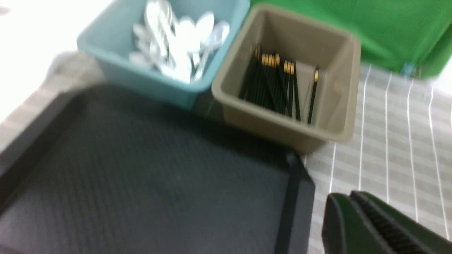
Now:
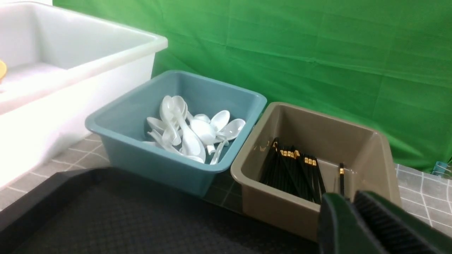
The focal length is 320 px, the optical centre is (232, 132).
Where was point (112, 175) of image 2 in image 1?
[108, 89]
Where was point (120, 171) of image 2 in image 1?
[114, 85]
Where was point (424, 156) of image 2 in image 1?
[394, 58]
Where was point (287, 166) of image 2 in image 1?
[266, 76]
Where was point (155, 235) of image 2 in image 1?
[152, 142]
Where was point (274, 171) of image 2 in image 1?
[254, 81]
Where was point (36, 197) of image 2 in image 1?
[48, 116]
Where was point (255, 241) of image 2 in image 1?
[234, 144]
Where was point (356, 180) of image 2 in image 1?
[328, 84]
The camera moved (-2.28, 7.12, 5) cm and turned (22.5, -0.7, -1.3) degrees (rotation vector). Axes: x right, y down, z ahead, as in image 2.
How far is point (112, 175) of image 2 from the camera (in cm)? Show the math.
Match in image 1: (108, 89)
Lens distortion: small
Corrected for the turn = (108, 89) rotated by (-22.5, 0.7, 1.3) degrees = (109, 214)
Disparity in y = 214 − 175 = 39 px
Pixels from centre = 214 − 132 = 82 px
Depth = (focal length × move down − pixels from centre × move ahead) ÷ disparity = (320 × 7.12 − 82 × 5) ÷ 39 = (2278.4 − 410) ÷ 39 = 1868.4 ÷ 39 = 47.9 cm
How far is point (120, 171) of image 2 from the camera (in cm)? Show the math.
Match in image 1: (114, 85)
Lens distortion: small
Corrected for the turn = (114, 85) rotated by (-22.5, 0.7, 1.3) degrees = (116, 210)
Disparity in y = 210 − 171 = 39 px
Pixels from centre = 210 − 132 = 78 px
Depth = (focal length × move down − pixels from centre × move ahead) ÷ disparity = (320 × 7.12 − 78 × 5) ÷ 39 = (2278.4 − 390) ÷ 39 = 1888.4 ÷ 39 = 48.4 cm
